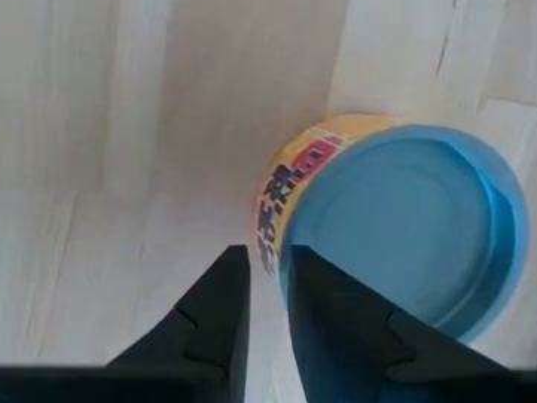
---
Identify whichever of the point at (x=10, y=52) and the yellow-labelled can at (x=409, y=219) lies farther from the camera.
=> the yellow-labelled can at (x=409, y=219)
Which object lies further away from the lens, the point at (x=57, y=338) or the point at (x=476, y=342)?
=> the point at (x=476, y=342)
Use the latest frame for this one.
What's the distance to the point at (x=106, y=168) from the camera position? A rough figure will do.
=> roughly 5 in
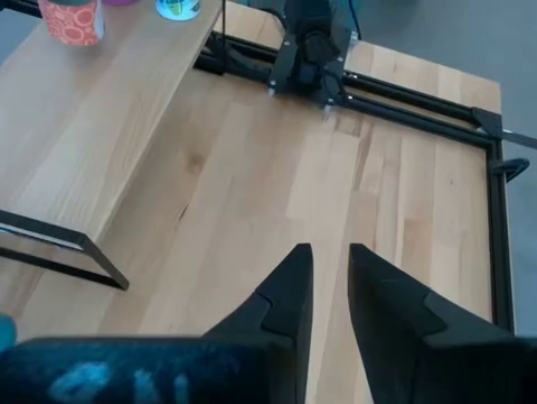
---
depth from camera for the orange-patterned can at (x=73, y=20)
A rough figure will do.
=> roughly 16 in
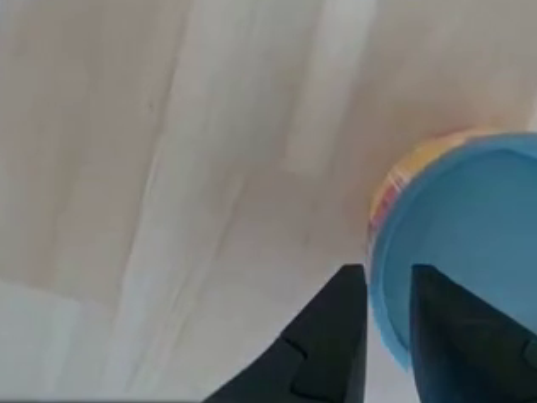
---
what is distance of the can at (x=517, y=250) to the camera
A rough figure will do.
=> roughly 5 in
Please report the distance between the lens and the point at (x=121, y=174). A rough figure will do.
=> roughly 6 in
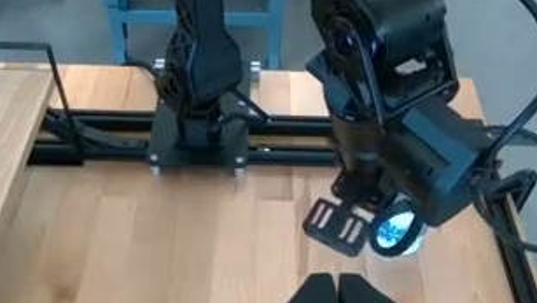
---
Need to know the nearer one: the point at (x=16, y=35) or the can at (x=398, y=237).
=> the can at (x=398, y=237)
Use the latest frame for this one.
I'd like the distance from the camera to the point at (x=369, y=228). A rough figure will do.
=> roughly 20 in
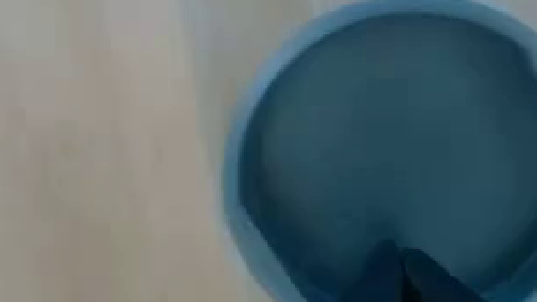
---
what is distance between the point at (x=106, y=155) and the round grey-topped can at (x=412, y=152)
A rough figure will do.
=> roughly 8 in
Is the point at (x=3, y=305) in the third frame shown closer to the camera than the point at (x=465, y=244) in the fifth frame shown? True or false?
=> false
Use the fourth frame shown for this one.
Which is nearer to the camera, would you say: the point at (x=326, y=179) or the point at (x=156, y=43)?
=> the point at (x=326, y=179)
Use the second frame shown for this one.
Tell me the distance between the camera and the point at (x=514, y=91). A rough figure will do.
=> roughly 79 in
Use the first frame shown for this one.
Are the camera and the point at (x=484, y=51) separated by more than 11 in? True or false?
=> false
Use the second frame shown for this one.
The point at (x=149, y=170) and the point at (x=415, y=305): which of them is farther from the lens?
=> the point at (x=149, y=170)
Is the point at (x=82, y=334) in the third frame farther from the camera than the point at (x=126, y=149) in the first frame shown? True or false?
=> true
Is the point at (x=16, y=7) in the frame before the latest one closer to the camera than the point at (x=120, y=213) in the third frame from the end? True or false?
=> false
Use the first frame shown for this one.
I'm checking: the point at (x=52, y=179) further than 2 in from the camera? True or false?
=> true
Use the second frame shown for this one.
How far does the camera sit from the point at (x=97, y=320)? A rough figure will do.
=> roughly 18 in
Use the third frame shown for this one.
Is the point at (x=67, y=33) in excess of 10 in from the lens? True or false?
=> false
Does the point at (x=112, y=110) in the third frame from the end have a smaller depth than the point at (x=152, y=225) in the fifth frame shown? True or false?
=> true
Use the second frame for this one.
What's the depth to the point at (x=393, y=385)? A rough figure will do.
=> roughly 3 in
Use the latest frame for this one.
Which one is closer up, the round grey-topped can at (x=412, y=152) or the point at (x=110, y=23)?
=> the round grey-topped can at (x=412, y=152)
